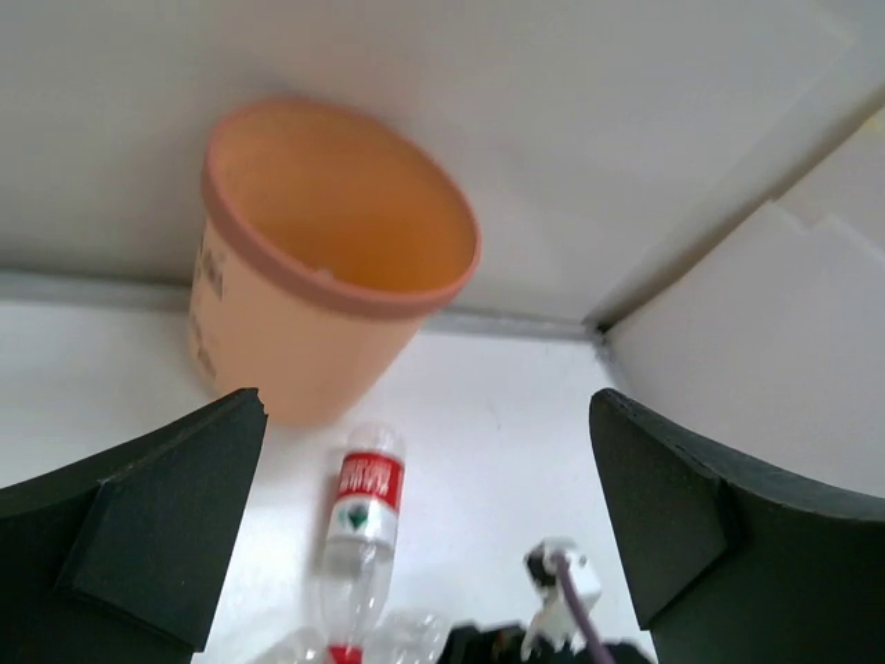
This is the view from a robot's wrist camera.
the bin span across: 8.4 inches.
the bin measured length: 11.7 inches.
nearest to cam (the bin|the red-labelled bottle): The bin.
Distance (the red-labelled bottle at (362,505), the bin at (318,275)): 9.1 inches.
